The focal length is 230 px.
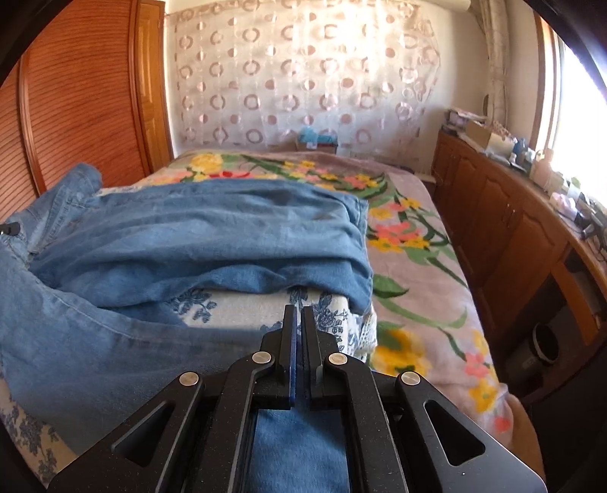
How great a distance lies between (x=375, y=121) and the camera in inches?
62.82

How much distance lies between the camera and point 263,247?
19.8 cm

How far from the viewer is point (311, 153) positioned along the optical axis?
1189 millimetres

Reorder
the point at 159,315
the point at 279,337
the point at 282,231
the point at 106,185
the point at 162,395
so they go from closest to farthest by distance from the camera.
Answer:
the point at 162,395
the point at 279,337
the point at 159,315
the point at 282,231
the point at 106,185

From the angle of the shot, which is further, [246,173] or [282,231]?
[246,173]

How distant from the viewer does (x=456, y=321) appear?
17.85 inches

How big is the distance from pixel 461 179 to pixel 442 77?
0.906 m

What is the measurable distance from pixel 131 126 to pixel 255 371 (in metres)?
1.445

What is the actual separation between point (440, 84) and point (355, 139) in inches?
36.41

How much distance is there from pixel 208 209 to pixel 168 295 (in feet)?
0.366

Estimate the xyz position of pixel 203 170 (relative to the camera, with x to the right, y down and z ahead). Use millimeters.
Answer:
(-481, -416, 1092)

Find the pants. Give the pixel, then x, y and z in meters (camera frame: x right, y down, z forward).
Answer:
(209, 235), at (-0.081, -0.015, 0.207)

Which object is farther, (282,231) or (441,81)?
(441,81)

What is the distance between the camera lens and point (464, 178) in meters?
1.205

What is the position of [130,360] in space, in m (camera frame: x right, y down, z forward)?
(-0.117, 0.077, 0.121)

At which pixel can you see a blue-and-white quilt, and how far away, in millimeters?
(247,311), 174 millimeters

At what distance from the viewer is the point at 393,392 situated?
64 mm

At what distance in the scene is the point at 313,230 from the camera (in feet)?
0.745

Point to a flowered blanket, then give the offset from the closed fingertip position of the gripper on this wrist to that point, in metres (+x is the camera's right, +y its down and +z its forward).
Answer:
(417,266), offset (0.343, 0.005, 0.475)

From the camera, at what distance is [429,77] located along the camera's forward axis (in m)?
1.231
